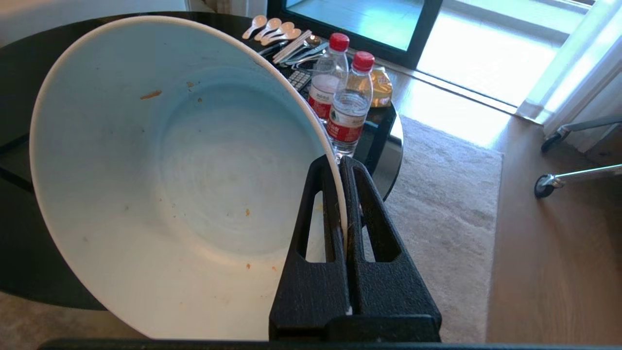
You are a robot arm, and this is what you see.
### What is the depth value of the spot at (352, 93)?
508 mm

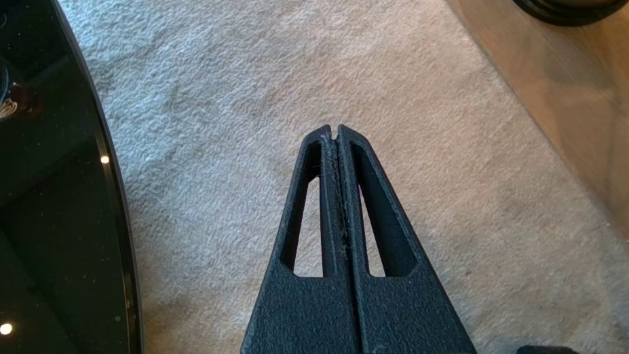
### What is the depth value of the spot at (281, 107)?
665 mm

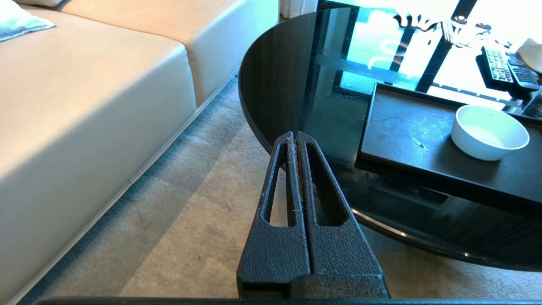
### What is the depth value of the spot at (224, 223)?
888 mm

